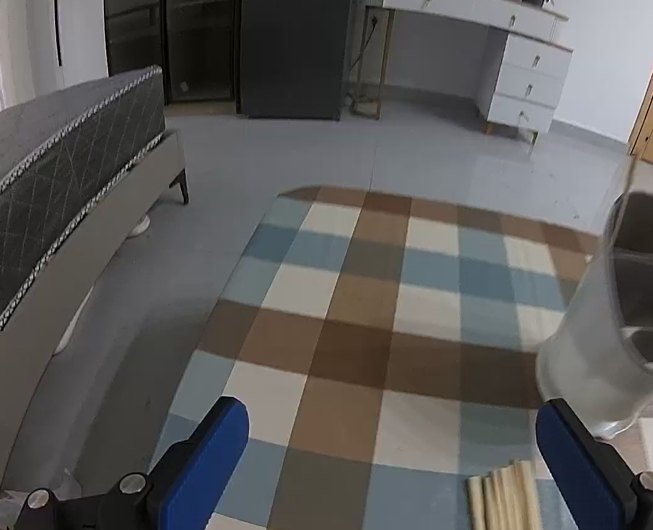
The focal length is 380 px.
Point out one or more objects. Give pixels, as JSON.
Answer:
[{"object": "holder", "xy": [627, 313]}]

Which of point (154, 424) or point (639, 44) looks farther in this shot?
point (639, 44)

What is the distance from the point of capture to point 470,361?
1.014 feet

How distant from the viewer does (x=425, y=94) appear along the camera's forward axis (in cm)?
203.0

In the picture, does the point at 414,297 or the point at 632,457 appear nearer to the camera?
the point at 632,457

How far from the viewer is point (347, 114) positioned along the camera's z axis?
179.8cm

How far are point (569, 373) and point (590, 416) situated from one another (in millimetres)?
42

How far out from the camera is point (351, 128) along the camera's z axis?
1.653 metres

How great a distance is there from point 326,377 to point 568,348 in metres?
0.193

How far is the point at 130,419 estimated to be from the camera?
0.614 m

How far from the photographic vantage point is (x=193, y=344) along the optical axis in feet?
2.457

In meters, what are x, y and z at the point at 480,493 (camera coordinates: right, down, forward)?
(0.104, 0.161, 0.217)

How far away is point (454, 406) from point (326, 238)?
0.239 metres

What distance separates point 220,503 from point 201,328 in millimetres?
595

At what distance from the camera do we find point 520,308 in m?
0.358

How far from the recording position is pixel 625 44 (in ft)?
4.881

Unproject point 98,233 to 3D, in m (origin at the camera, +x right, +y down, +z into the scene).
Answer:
(-0.492, -0.078, 0.710)
